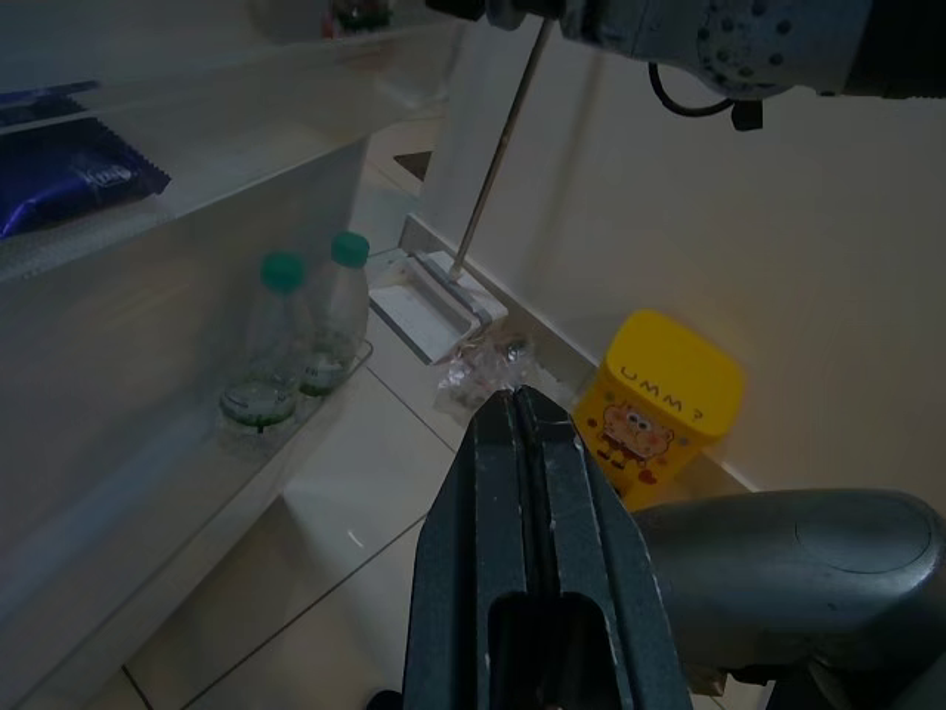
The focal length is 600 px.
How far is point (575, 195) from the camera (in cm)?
93.5
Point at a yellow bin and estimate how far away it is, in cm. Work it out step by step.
Location: (665, 395)
Endpoints: (596, 377), (701, 447)
Size in the image = √((701 − 596)² + (447 − 377)²) = 126 px
Actual size ≈ 17.3 cm
Distance from the camera = focal length × actual size / size in the image = 600 × 17.3 / 126 = 82.4 cm
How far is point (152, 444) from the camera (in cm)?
39.8
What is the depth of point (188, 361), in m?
0.381
